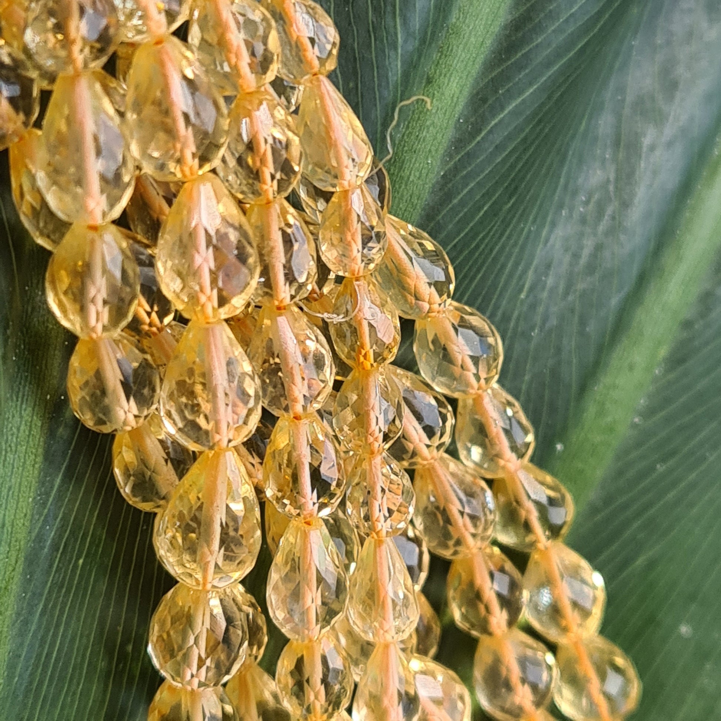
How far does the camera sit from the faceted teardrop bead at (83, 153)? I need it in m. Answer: 0.087 metres
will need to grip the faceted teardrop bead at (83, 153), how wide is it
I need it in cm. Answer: 0.7 centimetres
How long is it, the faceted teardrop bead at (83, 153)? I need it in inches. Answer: 0.4 inches
